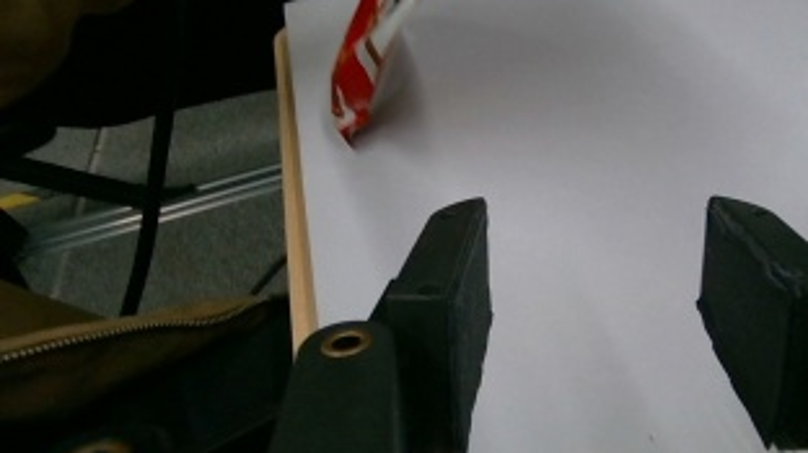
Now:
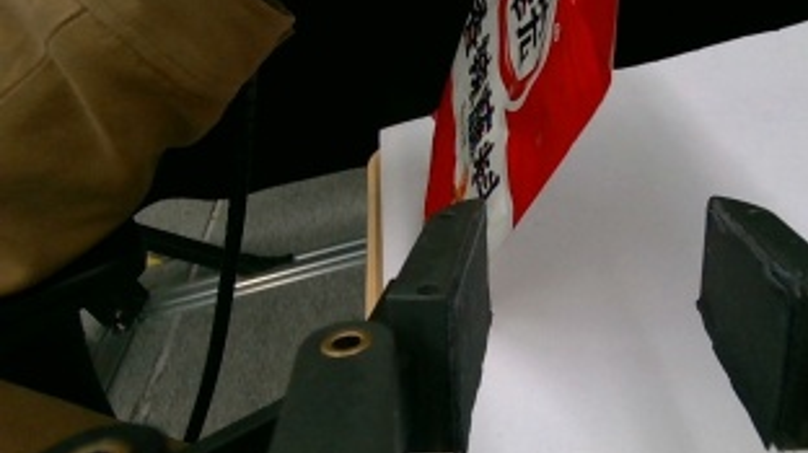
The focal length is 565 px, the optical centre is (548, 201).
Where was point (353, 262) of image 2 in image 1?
[263, 190]
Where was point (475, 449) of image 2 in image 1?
[391, 244]
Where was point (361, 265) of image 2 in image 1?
[272, 192]
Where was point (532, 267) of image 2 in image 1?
[439, 108]
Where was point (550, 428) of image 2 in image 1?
hidden
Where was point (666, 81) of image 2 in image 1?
out of view
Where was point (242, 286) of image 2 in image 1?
[139, 219]
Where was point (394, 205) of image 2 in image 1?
[303, 66]
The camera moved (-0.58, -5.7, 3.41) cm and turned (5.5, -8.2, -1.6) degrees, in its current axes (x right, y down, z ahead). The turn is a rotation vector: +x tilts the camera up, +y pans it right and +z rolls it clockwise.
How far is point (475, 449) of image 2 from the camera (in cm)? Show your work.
Match in image 1: (391, 244)
Lens distortion: small
Without the rotation = (391, 244) rotated by (-5.5, 8.2, 1.6) degrees = (472, 294)
Shift in y = 294 - 449 = -155 px
Pixels from centre = 294 - 201 = 93 px
Depth = (focal length * move down - pixels from centre * move ahead) / shift = (565 * (-5.7) - 93 * 3.41) / (-155) = (-3220.5 - 317.13) / (-155) = -3537.63 / (-155) = 22.8 cm
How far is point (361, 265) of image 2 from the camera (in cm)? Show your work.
Match in image 1: (272, 192)
Lens distortion: small
Without the rotation = (272, 192) rotated by (-5.5, 8.2, 1.6) degrees = (365, 239)
Shift in y = 239 - 265 = -26 px
Pixels from centre = 239 - 201 = 38 px
Depth = (focal length * move down - pixels from centre * move ahead) / shift = (565 * (-5.7) - 38 * 3.41) / (-26) = (-3220.5 - 129.58) / (-26) = -3350.08 / (-26) = 128.8 cm
